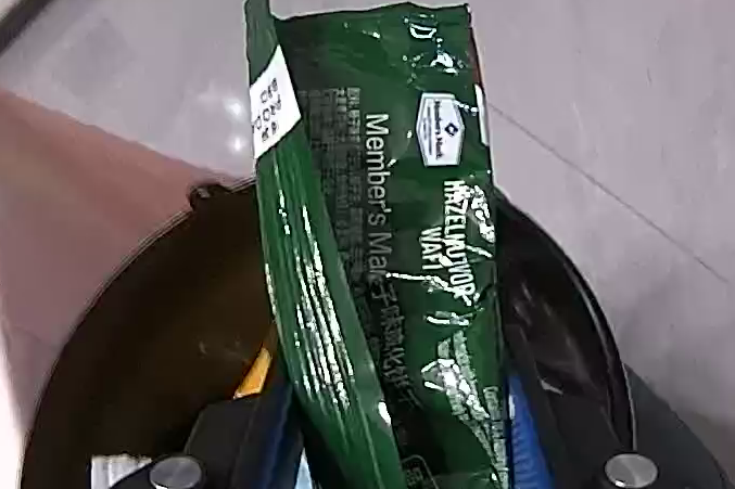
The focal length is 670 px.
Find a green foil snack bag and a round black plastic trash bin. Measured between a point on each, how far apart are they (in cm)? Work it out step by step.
Green foil snack bag: at (370, 142), depth ~ 11.4 cm
Round black plastic trash bin: at (177, 327), depth ~ 26.6 cm
Offset across the image ~ 11.5 cm
Depth offset = 26.6 - 11.4 = 15.2 cm
Distance = sqrt(offset across the image**2 + depth offset**2) = sqrt(11.5**2 + 15.2**2) = 19.1 cm
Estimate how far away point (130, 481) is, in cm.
7.1
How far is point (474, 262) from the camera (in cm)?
10.6
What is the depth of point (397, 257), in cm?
10.7
